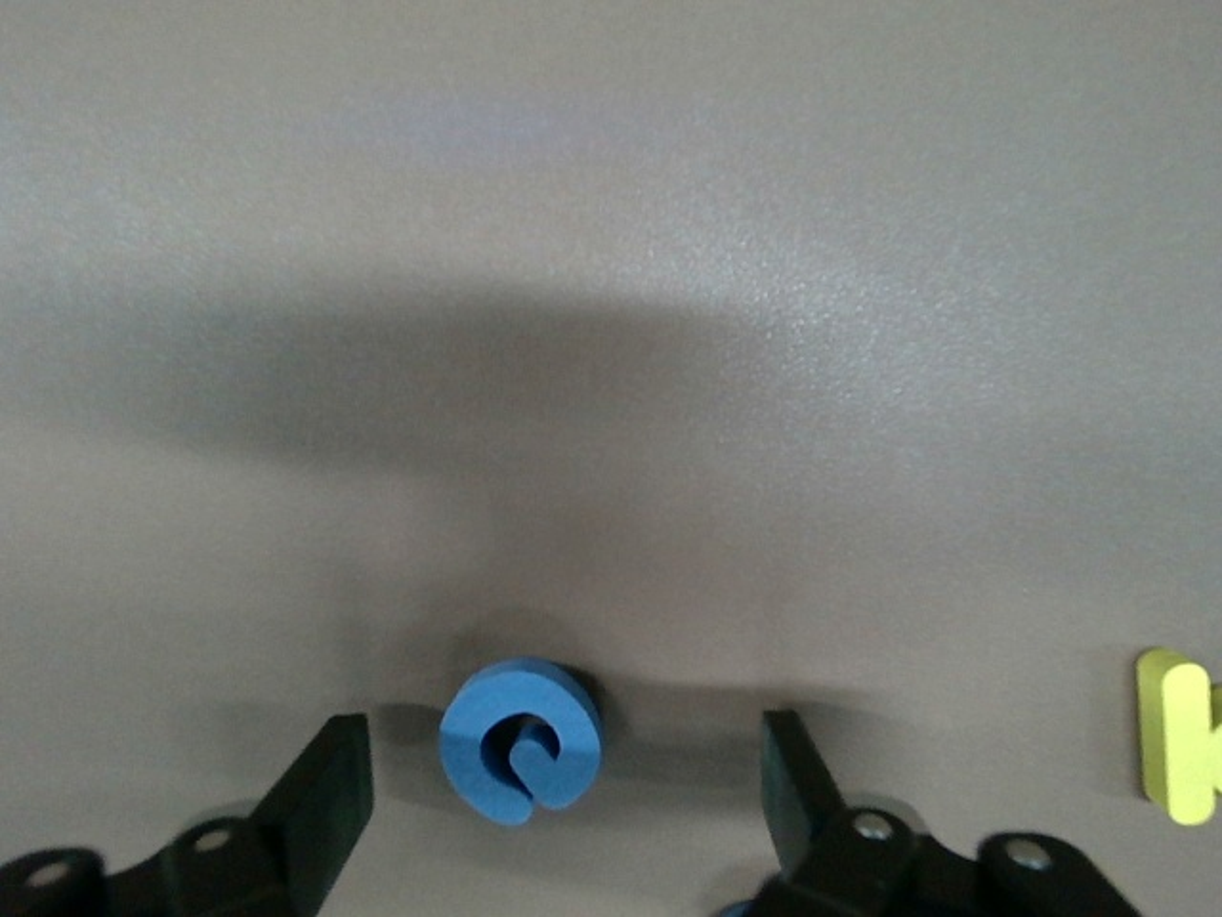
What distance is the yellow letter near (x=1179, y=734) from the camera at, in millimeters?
141 mm
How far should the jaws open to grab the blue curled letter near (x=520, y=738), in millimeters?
33 mm
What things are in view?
A blue curled piece, part of a yellow piece, a sliver of something blue at the bottom edge, and two black gripper fingers on a greyish surface.
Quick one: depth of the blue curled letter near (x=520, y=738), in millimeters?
146 mm
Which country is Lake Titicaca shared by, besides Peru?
Bolivia
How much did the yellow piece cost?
Can't tell from the photo.
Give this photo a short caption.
Gripper poised around a blue curl
